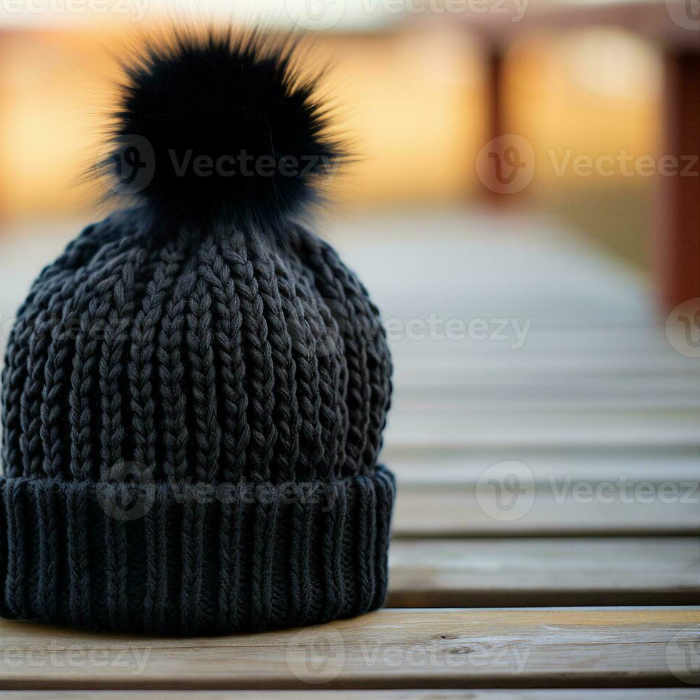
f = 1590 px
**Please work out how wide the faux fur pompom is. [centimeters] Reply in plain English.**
It measures about 13.2 cm.

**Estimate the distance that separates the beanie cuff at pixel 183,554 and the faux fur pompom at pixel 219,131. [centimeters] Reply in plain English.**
Around 24.5 cm, point to point.

